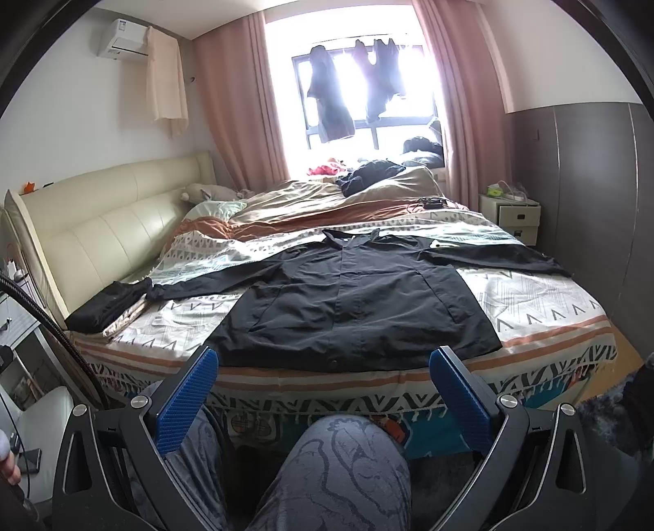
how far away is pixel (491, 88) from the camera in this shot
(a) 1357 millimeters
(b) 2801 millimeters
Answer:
a
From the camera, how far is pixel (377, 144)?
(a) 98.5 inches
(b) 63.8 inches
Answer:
a
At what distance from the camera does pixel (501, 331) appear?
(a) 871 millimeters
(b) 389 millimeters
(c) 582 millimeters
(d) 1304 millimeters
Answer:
b
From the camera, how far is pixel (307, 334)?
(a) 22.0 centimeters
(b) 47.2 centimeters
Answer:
b
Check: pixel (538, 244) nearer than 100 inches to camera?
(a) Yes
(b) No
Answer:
a
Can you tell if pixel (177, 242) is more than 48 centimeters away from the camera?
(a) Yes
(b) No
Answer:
a
